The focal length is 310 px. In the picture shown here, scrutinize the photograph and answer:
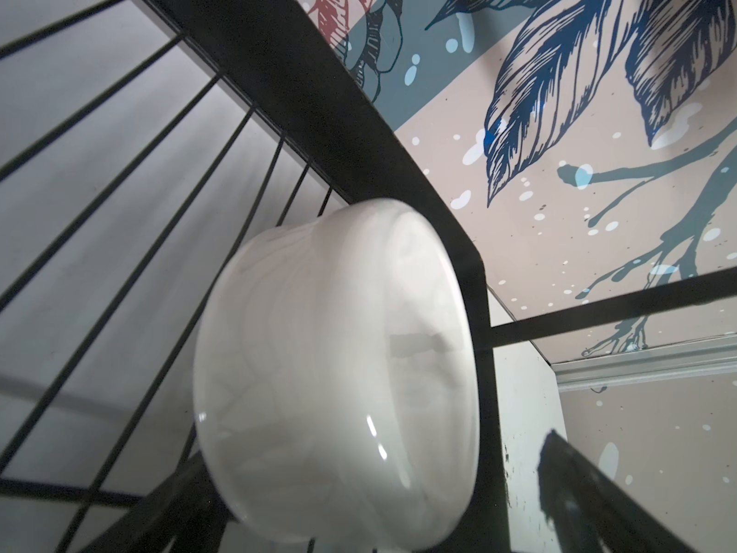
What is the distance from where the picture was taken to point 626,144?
29.7 cm

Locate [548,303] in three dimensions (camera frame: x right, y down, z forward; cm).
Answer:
(29.7, 4.2, 49.2)

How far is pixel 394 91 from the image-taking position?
0.296 m

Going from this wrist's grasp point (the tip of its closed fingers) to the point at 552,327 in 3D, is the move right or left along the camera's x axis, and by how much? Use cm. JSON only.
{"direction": "right", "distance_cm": 9.4}

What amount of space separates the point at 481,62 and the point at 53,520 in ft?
1.154

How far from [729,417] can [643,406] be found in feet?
0.336

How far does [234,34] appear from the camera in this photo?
133mm

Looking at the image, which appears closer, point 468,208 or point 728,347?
point 468,208

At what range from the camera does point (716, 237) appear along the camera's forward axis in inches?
13.83

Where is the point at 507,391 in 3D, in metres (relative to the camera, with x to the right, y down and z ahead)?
(0.168, 0.129, 0.364)

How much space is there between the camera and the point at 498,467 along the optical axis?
15.1cm

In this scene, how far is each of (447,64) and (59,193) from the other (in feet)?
0.935

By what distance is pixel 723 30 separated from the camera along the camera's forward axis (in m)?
0.224

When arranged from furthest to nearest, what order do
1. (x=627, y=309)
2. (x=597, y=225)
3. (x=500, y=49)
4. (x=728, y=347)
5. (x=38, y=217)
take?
(x=728, y=347) → (x=597, y=225) → (x=500, y=49) → (x=627, y=309) → (x=38, y=217)

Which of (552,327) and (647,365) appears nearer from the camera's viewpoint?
(552,327)

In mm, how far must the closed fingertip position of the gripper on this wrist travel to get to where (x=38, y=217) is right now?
126

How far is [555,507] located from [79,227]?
0.542ft

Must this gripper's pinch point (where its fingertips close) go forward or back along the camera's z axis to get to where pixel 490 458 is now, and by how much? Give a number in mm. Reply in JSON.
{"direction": "forward", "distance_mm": 60}

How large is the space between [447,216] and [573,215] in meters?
0.270

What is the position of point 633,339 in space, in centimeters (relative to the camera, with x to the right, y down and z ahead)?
(46.4, 10.4, 51.6)

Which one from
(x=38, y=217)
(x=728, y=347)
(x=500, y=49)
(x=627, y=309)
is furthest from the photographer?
(x=728, y=347)

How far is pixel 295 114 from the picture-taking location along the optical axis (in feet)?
0.508

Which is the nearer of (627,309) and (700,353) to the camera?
(627,309)

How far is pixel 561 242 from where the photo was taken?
1.310ft

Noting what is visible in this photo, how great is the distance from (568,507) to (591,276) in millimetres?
456

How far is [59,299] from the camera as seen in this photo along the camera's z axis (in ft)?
0.331

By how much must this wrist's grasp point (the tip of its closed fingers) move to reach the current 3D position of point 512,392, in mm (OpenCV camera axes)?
(175, 85, 281)
